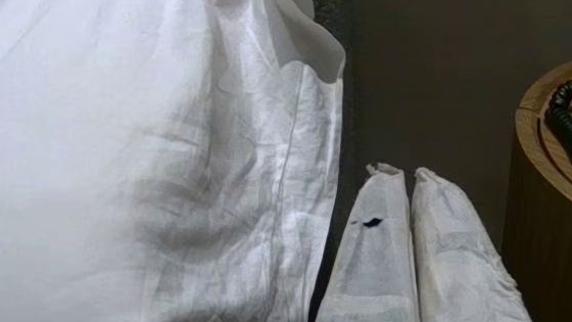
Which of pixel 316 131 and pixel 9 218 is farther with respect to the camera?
pixel 316 131

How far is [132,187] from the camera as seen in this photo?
1.083 feet

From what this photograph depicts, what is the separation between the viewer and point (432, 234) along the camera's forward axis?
0.354ft

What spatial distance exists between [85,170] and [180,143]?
0.173 feet

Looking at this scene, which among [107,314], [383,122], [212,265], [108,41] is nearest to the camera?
[107,314]

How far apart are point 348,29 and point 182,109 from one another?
0.195m

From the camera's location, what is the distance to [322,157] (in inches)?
17.58

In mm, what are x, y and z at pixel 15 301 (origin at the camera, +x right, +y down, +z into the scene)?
(-115, 61, 290)

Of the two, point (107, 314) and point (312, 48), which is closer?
point (107, 314)

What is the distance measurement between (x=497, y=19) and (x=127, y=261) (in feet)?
1.947

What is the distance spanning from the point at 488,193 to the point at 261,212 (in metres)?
0.544

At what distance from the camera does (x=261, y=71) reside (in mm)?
470

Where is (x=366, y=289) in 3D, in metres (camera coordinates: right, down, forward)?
(0.012, 0.019, 0.096)

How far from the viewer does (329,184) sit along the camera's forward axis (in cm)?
44.3

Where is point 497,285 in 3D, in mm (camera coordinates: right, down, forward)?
(32, 19, 95)

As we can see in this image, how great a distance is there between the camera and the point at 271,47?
0.472 m

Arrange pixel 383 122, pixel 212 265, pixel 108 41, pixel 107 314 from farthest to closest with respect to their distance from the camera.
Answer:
pixel 383 122 > pixel 108 41 > pixel 212 265 > pixel 107 314

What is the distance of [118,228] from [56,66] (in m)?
0.133

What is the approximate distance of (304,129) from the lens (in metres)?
0.451

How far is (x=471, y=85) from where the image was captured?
0.805 meters

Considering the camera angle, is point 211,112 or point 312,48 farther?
point 312,48

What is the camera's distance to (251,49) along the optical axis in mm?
477

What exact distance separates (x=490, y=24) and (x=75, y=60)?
1.707 feet
